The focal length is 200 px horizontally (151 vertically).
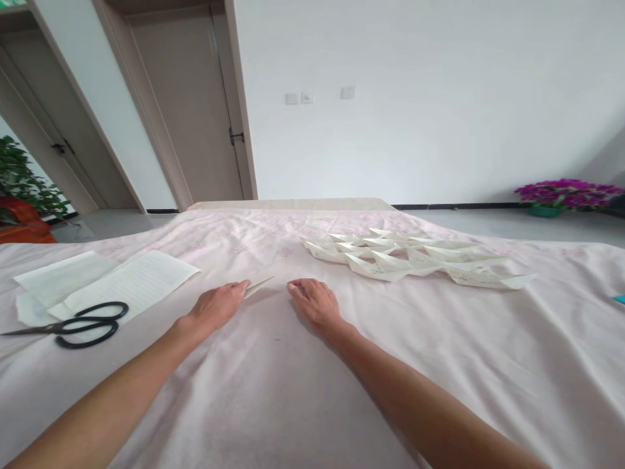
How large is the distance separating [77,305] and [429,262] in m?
0.821

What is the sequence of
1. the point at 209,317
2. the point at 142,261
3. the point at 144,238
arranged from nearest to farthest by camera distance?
the point at 209,317
the point at 142,261
the point at 144,238

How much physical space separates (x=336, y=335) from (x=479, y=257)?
47.8 cm

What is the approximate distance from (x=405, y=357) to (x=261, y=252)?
16.43 inches

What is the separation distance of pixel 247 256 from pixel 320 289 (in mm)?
267

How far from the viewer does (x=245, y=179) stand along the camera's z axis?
2.034 metres

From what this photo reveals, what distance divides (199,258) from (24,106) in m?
2.762

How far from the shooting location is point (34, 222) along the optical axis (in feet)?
3.719

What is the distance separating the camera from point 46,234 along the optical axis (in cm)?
123.5

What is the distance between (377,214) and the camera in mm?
936

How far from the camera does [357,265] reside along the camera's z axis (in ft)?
1.716

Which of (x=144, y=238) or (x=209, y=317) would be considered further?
(x=144, y=238)

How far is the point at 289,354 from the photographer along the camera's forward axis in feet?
1.077

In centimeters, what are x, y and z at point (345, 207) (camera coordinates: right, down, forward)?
(13.6, -16.3, 97.9)

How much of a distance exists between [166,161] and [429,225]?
211.0 centimetres

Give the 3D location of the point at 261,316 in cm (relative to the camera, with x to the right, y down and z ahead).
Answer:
(-10.3, 21.4, 39.1)

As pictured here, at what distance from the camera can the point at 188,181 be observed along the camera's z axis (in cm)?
196.1

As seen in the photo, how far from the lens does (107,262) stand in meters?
0.494

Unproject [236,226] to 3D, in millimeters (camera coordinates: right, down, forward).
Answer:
(-303, -45, 763)

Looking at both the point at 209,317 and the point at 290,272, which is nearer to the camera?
the point at 209,317

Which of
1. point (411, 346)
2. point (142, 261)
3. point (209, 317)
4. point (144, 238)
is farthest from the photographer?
point (144, 238)

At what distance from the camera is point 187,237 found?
2.170 feet

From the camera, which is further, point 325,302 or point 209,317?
point 325,302
